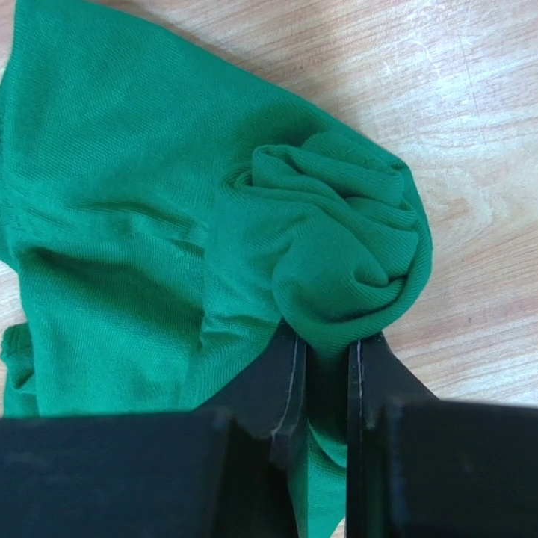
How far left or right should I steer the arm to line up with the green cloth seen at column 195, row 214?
Left: 4.1 cm
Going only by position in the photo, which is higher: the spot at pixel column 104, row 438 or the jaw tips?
The jaw tips
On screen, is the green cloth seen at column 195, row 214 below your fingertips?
No
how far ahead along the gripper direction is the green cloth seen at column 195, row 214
About 2.7 cm
